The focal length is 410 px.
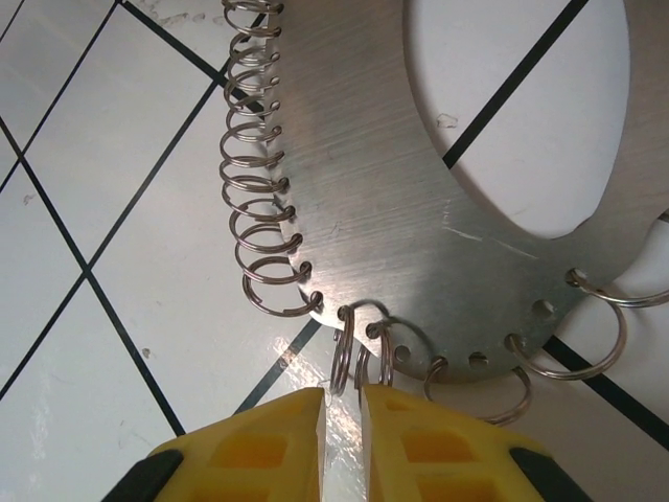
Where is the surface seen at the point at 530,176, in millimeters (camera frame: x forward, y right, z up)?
(103, 49, 20)

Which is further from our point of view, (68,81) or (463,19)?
(68,81)

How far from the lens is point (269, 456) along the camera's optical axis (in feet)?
0.238

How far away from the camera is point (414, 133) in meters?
0.118

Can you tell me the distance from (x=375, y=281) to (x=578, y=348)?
2.02 inches

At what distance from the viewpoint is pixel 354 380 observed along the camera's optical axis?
0.113m

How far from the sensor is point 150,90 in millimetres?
182

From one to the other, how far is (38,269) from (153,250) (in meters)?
0.079

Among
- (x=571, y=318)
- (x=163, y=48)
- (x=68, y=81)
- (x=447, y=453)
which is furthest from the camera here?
(x=68, y=81)

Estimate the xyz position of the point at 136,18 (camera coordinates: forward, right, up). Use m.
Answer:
(0.199, -0.096, 0.115)

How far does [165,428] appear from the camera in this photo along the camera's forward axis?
14.1 centimetres

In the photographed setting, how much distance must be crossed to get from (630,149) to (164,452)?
11.4 centimetres

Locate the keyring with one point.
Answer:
(386, 357)

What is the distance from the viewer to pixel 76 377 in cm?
16.8

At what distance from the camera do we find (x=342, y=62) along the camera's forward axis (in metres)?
0.135

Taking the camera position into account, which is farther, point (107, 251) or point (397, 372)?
point (107, 251)

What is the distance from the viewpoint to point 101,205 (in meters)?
0.182
